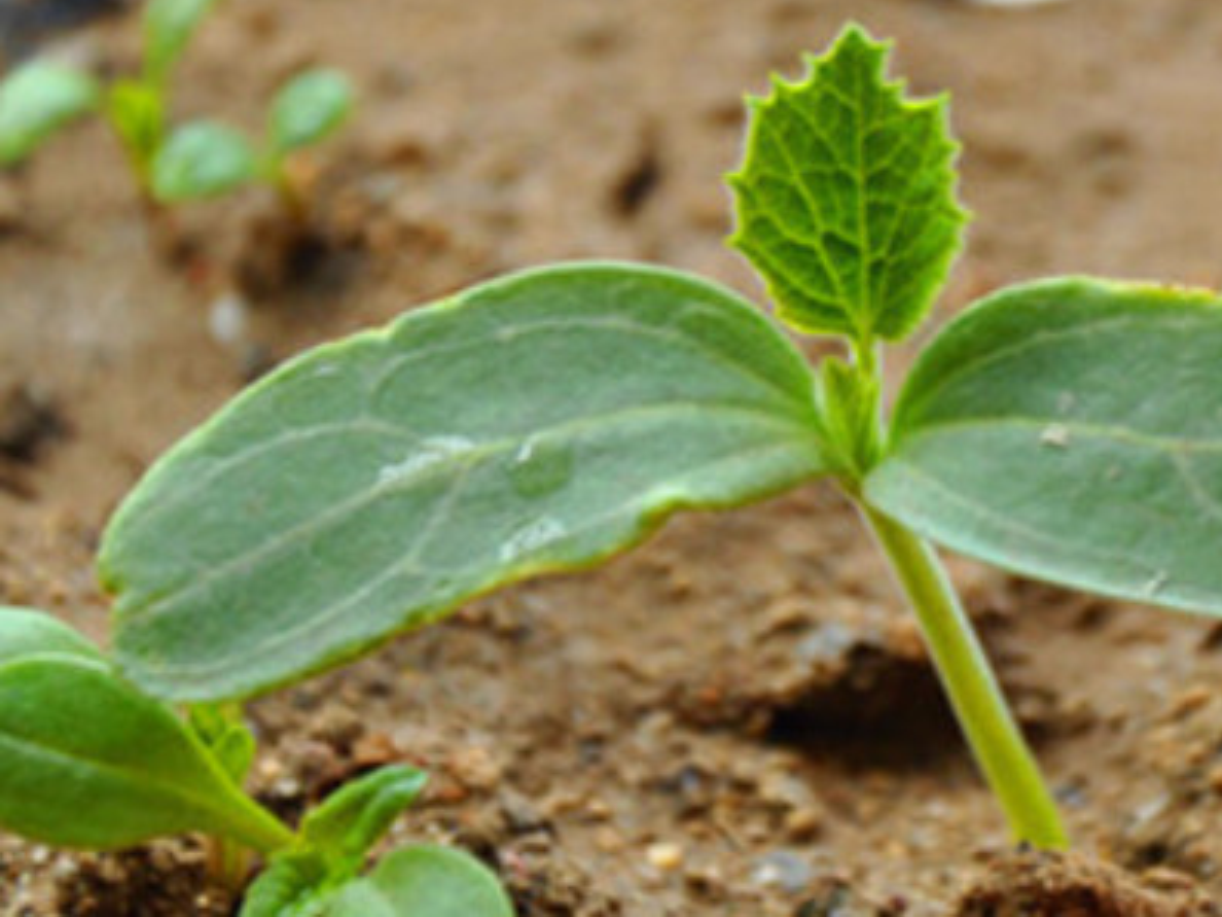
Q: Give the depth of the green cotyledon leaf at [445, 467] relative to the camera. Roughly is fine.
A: Roughly 0.20 m.
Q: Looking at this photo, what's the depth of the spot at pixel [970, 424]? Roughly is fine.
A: Roughly 0.20 m.
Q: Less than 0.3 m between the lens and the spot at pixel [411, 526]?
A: Yes.
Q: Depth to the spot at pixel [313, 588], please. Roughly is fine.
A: Roughly 0.19 m.
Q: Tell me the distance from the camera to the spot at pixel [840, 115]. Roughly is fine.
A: Roughly 0.20 m.
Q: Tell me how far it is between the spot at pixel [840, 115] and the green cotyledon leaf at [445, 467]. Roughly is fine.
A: Roughly 0.03 m.
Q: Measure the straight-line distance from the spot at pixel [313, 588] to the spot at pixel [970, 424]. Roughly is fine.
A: Roughly 0.04 m.
